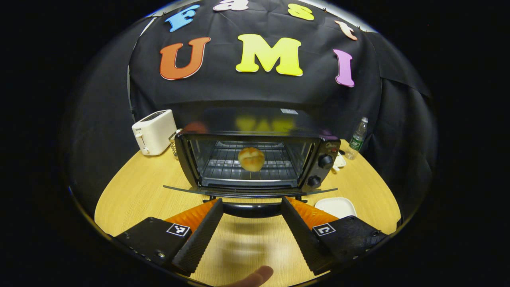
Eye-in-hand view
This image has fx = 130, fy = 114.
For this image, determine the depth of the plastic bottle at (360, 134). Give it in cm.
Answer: About 36.4cm
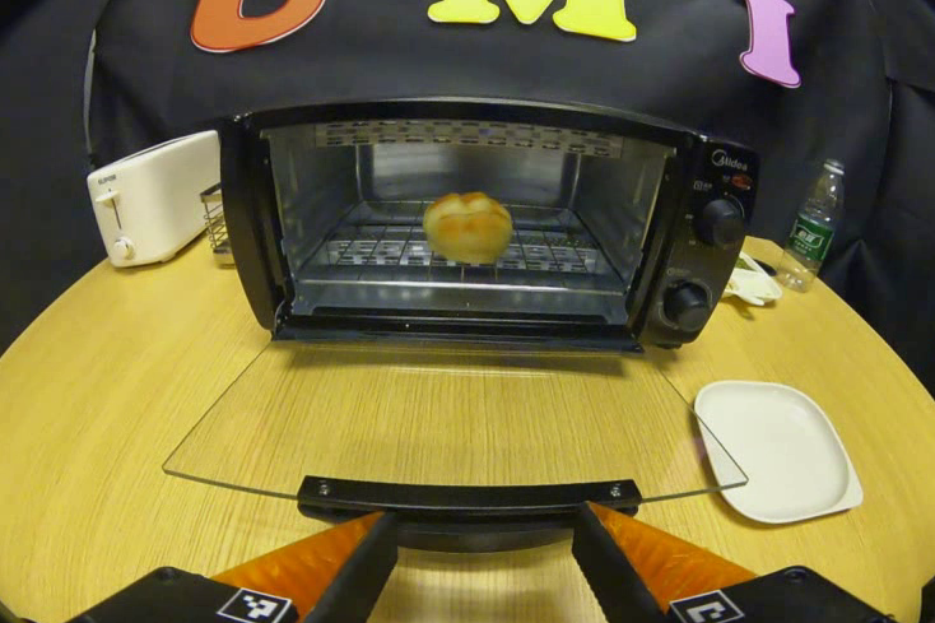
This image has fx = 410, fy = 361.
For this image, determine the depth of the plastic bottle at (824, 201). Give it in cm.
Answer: About 34.1cm
